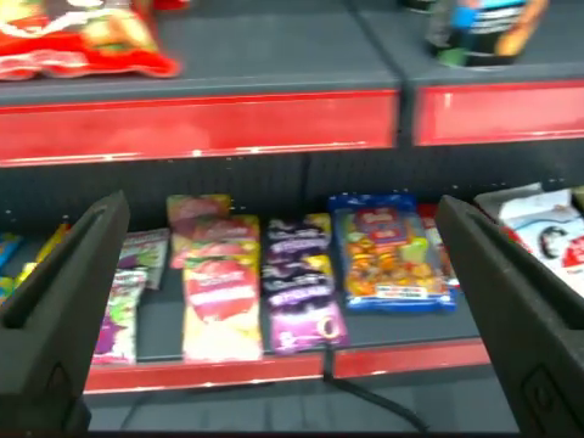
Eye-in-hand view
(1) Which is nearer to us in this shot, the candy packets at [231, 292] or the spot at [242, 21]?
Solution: The spot at [242, 21] sits closer.
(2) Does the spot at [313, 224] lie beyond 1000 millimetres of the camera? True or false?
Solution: False.
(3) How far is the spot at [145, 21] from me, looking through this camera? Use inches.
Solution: It's roughly 11.5 inches from the lens.
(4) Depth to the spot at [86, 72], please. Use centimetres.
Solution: That's 27.2 centimetres.
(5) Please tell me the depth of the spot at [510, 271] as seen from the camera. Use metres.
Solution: It's roughly 0.099 metres from the lens.
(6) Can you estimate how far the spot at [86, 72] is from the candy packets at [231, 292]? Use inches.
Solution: Straight line: 15.8 inches.
